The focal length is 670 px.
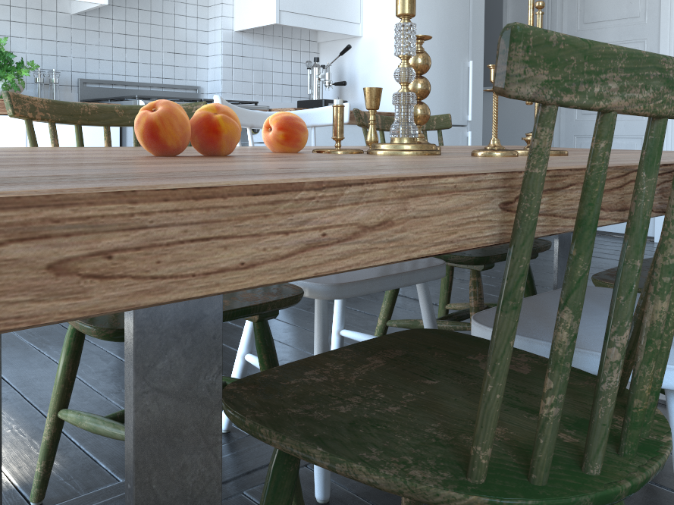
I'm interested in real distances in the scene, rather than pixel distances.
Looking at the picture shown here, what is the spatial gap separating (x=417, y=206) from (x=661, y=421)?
0.45 metres

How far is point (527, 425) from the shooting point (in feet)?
2.43

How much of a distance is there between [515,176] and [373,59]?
334 cm

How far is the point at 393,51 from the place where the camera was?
364 cm

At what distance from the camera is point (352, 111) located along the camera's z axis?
3368 mm

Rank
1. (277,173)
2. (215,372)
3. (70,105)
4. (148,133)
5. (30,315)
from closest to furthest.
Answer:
(30,315) → (277,173) → (215,372) → (148,133) → (70,105)

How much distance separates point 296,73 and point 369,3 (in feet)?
2.02

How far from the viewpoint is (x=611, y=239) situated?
16.5ft

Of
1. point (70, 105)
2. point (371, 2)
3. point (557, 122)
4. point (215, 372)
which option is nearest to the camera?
point (215, 372)

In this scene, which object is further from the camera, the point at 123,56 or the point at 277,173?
the point at 123,56

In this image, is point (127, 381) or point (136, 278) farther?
point (127, 381)

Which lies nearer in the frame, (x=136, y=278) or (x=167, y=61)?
(x=136, y=278)

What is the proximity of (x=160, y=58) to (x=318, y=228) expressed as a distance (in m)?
3.37

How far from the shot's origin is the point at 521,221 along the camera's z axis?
52cm

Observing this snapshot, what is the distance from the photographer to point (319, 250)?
16.8 inches

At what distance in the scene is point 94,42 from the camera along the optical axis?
323 cm

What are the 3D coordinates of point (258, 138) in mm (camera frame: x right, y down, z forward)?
(-386, -555, 3215)

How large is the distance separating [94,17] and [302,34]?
1.27 meters

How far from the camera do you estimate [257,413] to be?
756 mm

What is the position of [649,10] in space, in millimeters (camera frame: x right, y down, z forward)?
(2310, -1775, 4798)

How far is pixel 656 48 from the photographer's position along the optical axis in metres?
4.80

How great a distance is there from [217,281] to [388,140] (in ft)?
10.8

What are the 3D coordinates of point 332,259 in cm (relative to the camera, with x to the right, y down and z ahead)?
(0, 0, 43)
